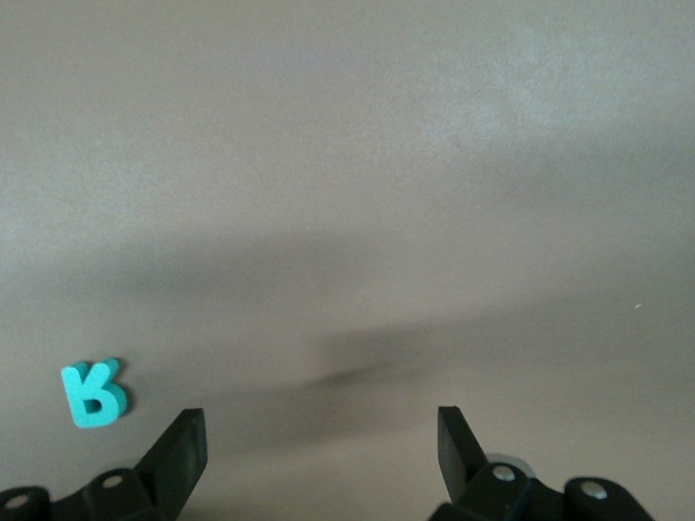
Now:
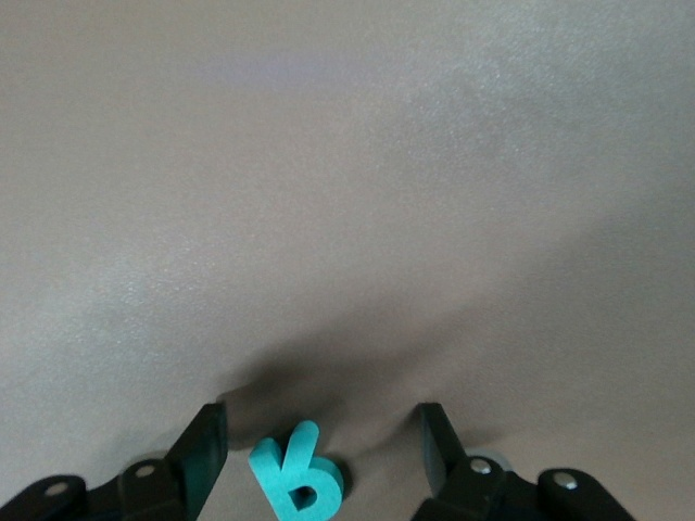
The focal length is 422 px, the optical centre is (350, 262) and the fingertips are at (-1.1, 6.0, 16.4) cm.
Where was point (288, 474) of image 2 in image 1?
[85, 389]
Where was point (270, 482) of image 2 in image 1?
[72, 390]
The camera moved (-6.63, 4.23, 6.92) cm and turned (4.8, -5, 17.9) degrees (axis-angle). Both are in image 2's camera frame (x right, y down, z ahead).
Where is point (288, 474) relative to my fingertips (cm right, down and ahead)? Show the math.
Same point in image 1: (85, 389)
Lens distortion: small
Corrected for the turn = (85, 389) rotated by (-4.8, 5, -17.9) degrees = (181, 491)
Disparity in x = 181 - 288 = -107 px
Pixels from centre = 181 - 350 = -169 px
Depth = (focal length * move right - pixels from centre * move ahead) / disparity = (422 * (-6.63) - (-169) * 6.92) / (-107) = (-2797.86 - (-1169.48)) / (-107) = -1628.38 / (-107) = 15.2 cm
Right of the camera = (x - centre x) * depth / focal length = (288 - 350) * 15.2 / 422 = -2.2 cm
Down from the camera = (y - centre y) * depth / focal length = (474 - 262) * 15.2 / 422 = 7.6 cm
Offset = (right, down, depth) - fingertips = (-2.2, 7.6, 15.2) - (-1.1, 6.0, 16.4) = (-1.1, 1.6, -1.2) cm
If I closed now, would that point be between the fingertips? maybe
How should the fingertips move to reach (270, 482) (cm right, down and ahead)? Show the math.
Same point in image 1: (72, 390)
Lens distortion: small
Corrected for the turn = (72, 390) rotated by (-4.8, 5, -17.9) degrees = (169, 496)
Disparity in x = 169 - 270 = -101 px
Pixels from centre = 169 - 350 = -181 px
Depth = (focal length * move right - pixels from centre * move ahead) / disparity = (422 * (-6.63) - (-181) * 6.92) / (-101) = (-2797.86 - (-1252.52)) / (-101) = -1545.34 / (-101) = 15.3 cm
Right of the camera = (x - centre x) * depth / focal length = (270 - 350) * 15.3 / 422 = -2.9 cm
Down from the camera = (y - centre y) * depth / focal length = (482 - 262) * 15.3 / 422 = 8.0 cm
Offset = (right, down, depth) - fingertips = (-2.9, 8.0, 15.3) - (-1.1, 6.0, 16.4) = (-1.8, 2.0, -1.1) cm
If I closed now, would that point be between the fingertips? no
